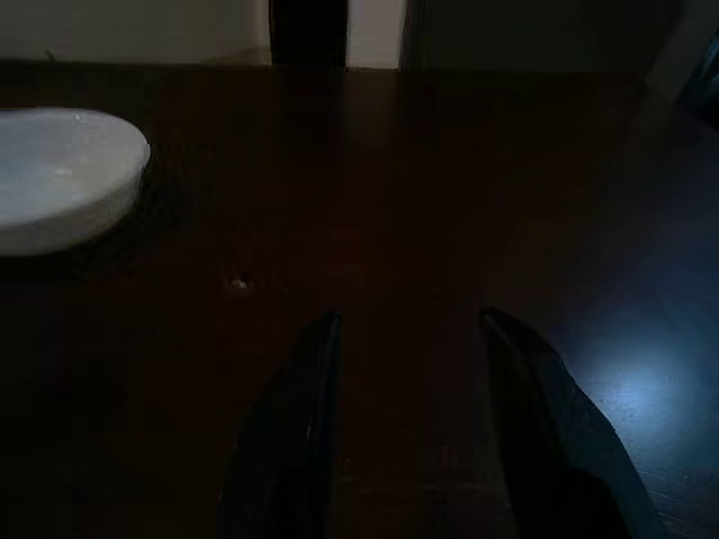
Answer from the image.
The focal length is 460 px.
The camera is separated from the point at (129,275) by 270mm.
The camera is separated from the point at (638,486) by 63mm.
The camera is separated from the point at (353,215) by 335mm.
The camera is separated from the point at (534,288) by 284mm.
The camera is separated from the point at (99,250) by 285mm.
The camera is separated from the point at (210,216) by 322mm.
